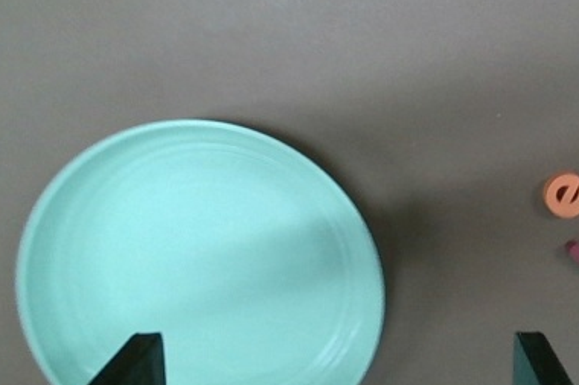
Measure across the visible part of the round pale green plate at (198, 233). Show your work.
True size ≈ 19.8 cm
Edge pixels: (44, 191), (358, 383)
Size in the image = sqrt((358 - 44)^2 + (383 - 191)^2) = 368 px
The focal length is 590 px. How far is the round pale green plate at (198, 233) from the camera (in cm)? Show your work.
Depth = focal length * true size / size in the image = 590 * 19.8 / 368 = 31.7 cm
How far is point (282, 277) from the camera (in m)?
0.335
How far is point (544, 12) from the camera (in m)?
0.325
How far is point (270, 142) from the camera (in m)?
0.304
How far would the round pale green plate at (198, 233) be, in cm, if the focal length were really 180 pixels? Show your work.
Depth = focal length * true size / size in the image = 180 * 19.8 / 368 = 9.7 cm
